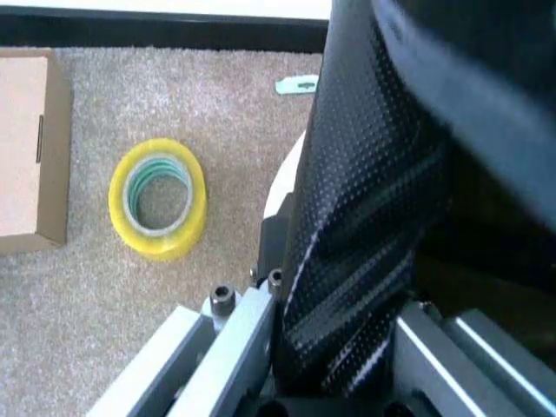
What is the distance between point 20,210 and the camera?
31.4cm

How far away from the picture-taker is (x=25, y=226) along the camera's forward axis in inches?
12.23

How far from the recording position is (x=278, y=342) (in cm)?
8.6

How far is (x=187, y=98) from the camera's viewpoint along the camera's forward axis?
1.480 feet

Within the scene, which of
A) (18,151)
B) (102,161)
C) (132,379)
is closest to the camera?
(132,379)

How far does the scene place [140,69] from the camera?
448 millimetres

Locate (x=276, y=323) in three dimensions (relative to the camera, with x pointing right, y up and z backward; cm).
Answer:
(0.0, -2.7, -8.8)

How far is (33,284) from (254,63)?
400mm

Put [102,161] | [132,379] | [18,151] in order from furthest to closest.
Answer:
1. [102,161]
2. [18,151]
3. [132,379]

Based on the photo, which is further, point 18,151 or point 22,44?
point 22,44

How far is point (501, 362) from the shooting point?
0.218 feet

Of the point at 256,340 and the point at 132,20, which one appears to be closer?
the point at 256,340

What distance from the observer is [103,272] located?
0.367m

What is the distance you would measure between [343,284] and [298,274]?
1.3 centimetres

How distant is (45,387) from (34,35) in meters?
0.378

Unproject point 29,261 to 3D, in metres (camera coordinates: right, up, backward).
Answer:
(-0.316, -0.049, -0.353)

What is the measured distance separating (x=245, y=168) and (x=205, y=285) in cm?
14.6

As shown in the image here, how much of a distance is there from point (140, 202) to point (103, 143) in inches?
3.58

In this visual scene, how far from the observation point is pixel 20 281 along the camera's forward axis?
1.133 ft

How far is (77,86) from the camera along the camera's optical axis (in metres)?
0.424

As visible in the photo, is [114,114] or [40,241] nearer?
[40,241]

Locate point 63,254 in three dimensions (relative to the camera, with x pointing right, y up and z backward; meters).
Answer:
(-0.280, -0.044, -0.363)

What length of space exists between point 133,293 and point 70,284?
7.7 centimetres
